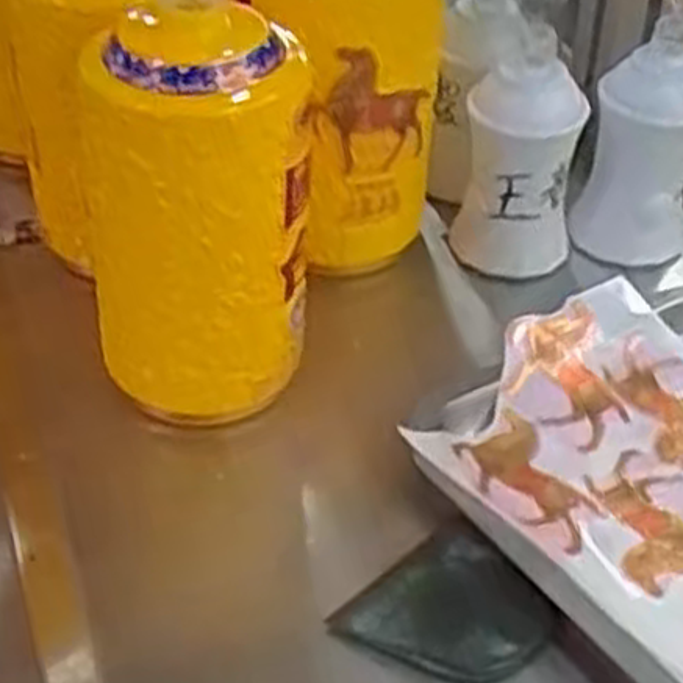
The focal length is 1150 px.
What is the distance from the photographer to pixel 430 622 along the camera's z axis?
0.414 meters

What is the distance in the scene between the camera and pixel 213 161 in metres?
0.409

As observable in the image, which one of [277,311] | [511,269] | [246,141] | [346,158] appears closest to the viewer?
[246,141]

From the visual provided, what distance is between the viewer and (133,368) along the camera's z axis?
1.591 feet

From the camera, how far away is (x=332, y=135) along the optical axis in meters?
0.521

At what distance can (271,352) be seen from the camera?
0.483 metres

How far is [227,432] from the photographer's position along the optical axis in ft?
1.619

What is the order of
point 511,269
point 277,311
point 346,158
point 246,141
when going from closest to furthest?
point 246,141
point 277,311
point 346,158
point 511,269

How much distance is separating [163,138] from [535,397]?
205 mm

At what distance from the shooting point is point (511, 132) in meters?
0.543

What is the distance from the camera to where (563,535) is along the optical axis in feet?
1.476

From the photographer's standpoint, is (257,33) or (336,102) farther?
(336,102)

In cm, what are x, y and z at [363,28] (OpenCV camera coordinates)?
(0.9, -13.4, 49.3)

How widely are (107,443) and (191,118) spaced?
7.13 inches

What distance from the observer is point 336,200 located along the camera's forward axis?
1.819ft

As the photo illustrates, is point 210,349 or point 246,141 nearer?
point 246,141

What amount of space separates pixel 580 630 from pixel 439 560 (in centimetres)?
5.6

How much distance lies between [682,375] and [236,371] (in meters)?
0.206

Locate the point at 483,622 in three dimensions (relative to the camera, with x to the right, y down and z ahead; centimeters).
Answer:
(5.1, 10.0, 41.5)

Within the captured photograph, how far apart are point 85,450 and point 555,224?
0.845ft

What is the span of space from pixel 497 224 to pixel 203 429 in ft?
0.619

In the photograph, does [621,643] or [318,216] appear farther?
[318,216]

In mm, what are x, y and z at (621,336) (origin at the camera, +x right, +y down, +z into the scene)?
(127, -2, 535)
